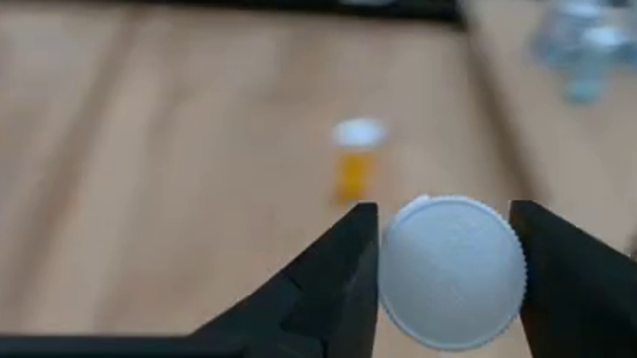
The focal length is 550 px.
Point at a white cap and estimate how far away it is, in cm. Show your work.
Pixel: (451, 260)
Endpoints: (452, 197), (452, 350)
Size in pixels = 350 − 197 = 153 px
Physical size ≈ 2.4 cm
Depth = focal length × physical size / size in pixels = 550 × 2.4 / 153 = 8.6 cm
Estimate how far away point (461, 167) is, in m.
0.456
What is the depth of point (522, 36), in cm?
54.7
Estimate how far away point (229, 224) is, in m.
0.375
